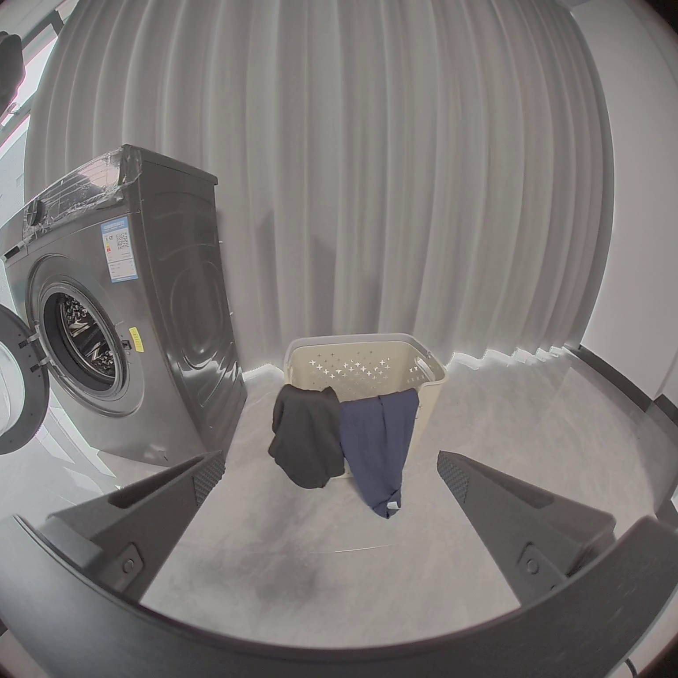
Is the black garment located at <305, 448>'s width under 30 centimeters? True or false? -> true
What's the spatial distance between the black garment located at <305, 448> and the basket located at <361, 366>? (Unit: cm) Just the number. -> 33.7
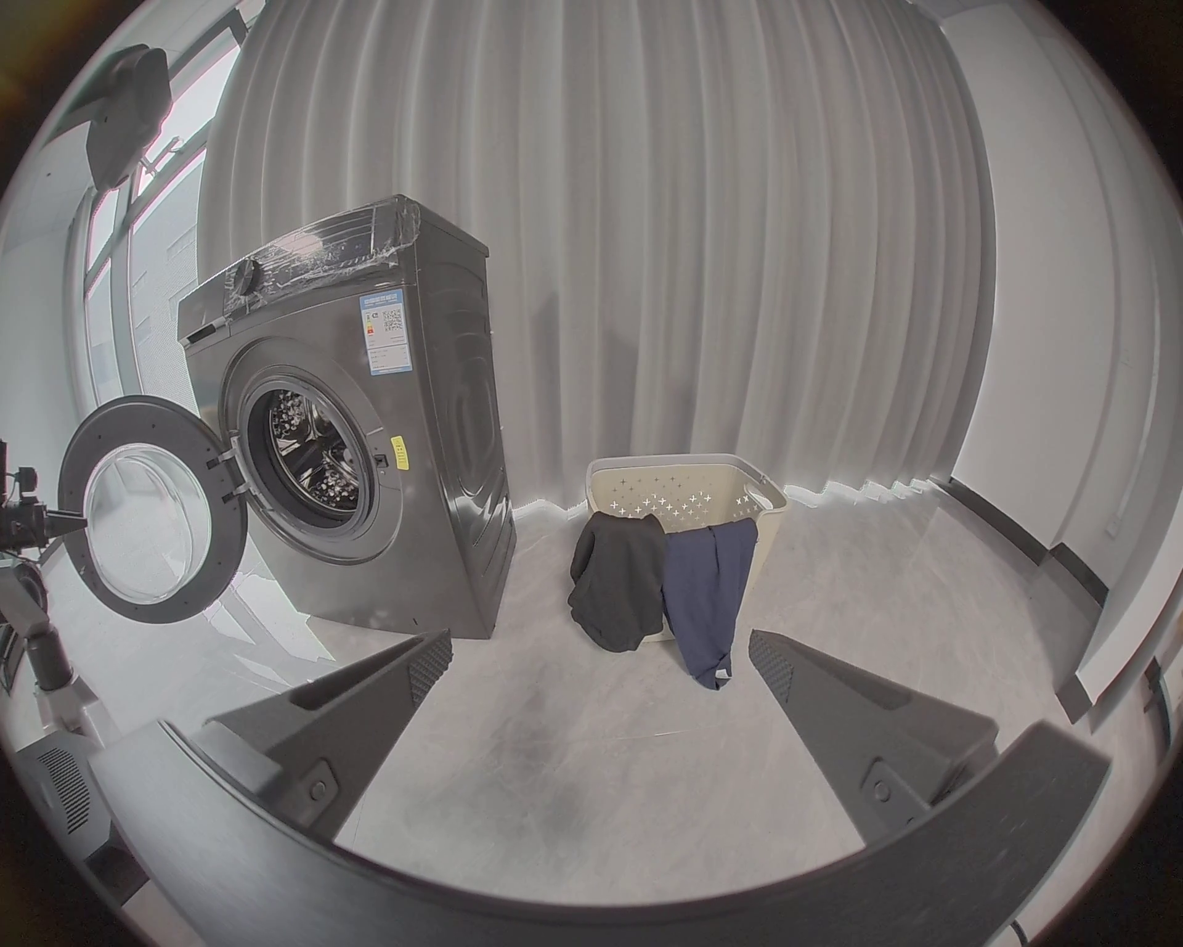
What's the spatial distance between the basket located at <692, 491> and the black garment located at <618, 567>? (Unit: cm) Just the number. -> 35.7
